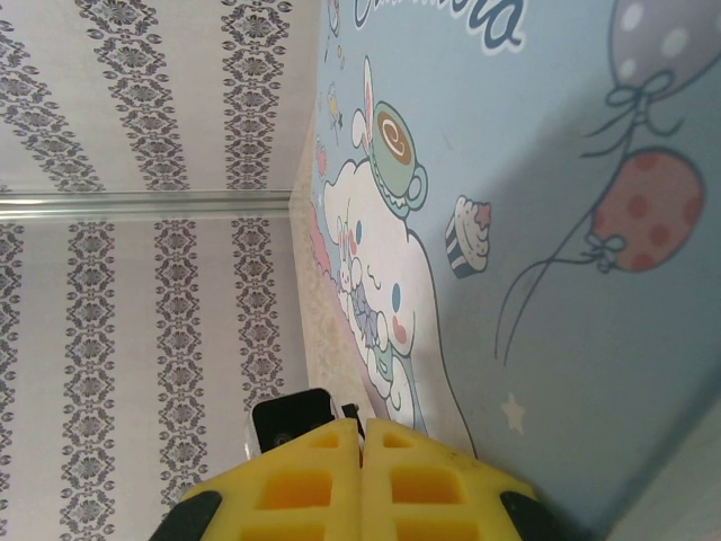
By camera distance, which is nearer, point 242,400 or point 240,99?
point 240,99

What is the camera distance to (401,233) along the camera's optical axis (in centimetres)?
10.6

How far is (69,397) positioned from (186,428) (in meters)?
0.183

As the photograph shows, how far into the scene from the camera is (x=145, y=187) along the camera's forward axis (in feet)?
2.490

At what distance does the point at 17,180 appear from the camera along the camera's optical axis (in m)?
0.682

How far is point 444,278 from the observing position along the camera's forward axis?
8.8 centimetres

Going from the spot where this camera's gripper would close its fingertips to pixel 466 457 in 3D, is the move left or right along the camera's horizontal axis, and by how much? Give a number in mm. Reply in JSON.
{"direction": "right", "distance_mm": 17}

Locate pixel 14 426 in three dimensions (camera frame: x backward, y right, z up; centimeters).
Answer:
(-65.1, -51.5, -22.5)

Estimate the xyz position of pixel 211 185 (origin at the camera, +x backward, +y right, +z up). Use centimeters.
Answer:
(-78.3, -26.5, 15.9)

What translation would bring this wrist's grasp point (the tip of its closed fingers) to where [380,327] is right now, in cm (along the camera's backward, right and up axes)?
(-3.3, 0.5, 2.1)

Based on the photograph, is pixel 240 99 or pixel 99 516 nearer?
pixel 240 99

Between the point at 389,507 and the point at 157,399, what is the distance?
2.466 feet

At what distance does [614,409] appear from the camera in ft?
0.166

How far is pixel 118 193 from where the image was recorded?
75.7cm

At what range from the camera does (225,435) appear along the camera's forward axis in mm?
724

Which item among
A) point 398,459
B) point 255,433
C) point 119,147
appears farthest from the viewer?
point 119,147

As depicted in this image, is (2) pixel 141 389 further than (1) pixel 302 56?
Yes

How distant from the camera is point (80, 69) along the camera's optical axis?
0.492 meters

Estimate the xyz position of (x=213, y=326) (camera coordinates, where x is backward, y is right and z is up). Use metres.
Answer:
(-0.769, -0.256, -0.088)

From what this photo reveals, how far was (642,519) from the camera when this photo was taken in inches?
2.05

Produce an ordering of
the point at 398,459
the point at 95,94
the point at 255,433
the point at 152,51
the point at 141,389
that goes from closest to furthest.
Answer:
the point at 398,459, the point at 255,433, the point at 152,51, the point at 95,94, the point at 141,389

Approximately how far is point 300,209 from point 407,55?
604 mm

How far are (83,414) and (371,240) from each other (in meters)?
0.736

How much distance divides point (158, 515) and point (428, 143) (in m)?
0.770

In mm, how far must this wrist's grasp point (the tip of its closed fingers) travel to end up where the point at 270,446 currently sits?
127

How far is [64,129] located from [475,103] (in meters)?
0.680

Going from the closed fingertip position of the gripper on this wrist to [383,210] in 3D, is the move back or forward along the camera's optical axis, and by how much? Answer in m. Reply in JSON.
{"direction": "forward", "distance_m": 0.023}
